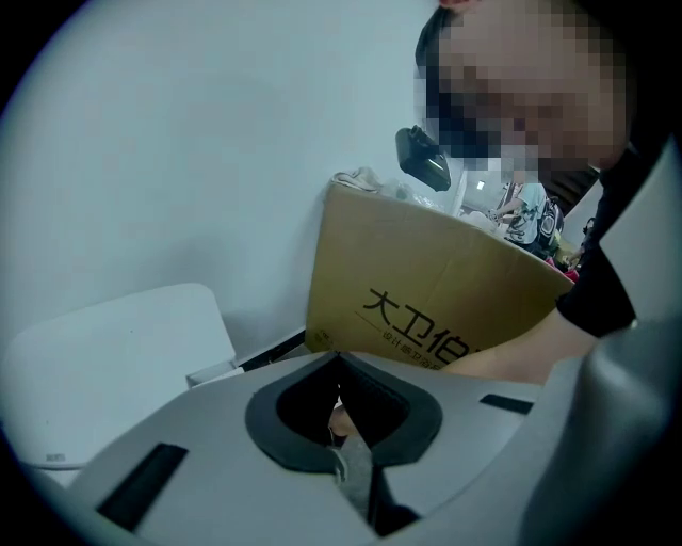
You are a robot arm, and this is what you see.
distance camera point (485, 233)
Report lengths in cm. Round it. Depth: 20 centimetres.
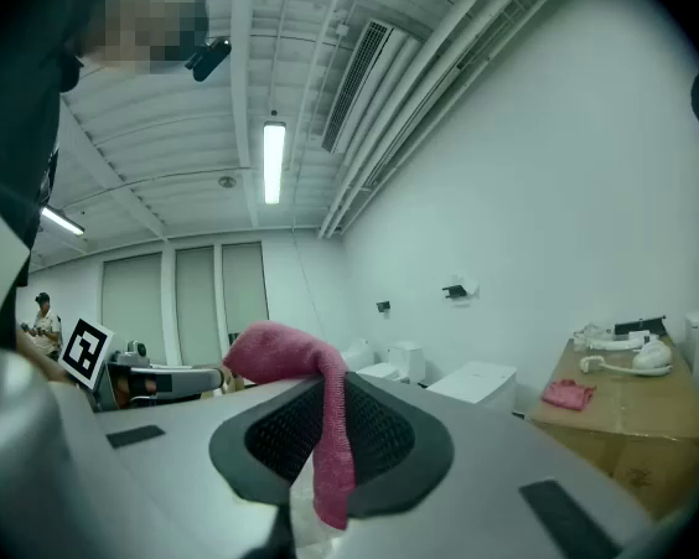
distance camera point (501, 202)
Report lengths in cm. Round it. Depth: 102 centimetres.
